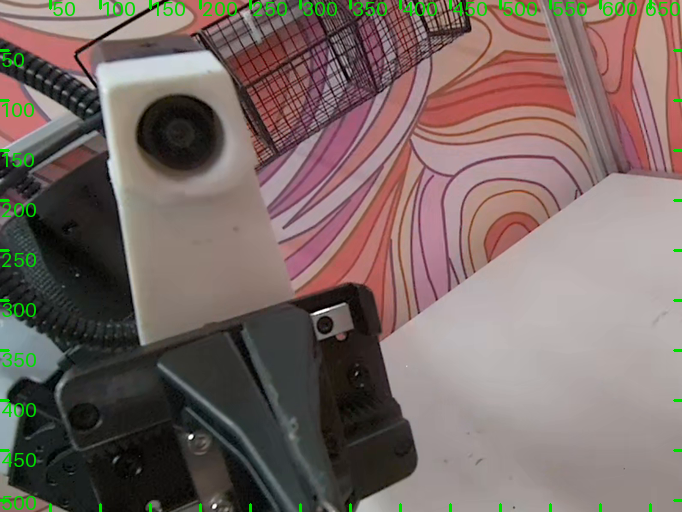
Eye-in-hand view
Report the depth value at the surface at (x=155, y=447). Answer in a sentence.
In this image, the depth of the surface at (x=155, y=447) is roughly 7.7 inches.

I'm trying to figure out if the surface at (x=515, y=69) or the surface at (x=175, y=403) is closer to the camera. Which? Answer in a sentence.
Comparing the surface at (x=515, y=69) and the surface at (x=175, y=403), the smaller distance from the camera belongs to the surface at (x=175, y=403).

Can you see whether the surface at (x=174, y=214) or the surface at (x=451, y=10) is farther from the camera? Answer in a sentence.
As for the surface at (x=174, y=214) and the surface at (x=451, y=10), the farther away is the surface at (x=451, y=10).

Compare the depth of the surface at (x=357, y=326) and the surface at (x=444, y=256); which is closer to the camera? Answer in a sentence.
Out of the surface at (x=357, y=326) and the surface at (x=444, y=256), closest to the camera is the surface at (x=357, y=326).

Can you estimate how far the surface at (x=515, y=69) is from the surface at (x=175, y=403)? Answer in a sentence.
The estimated distance from the surface at (x=515, y=69) to the surface at (x=175, y=403) is 28.9 inches.

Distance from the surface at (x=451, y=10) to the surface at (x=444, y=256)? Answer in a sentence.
A straight line from the surface at (x=444, y=256) to the surface at (x=451, y=10) would be 11.9 inches long.

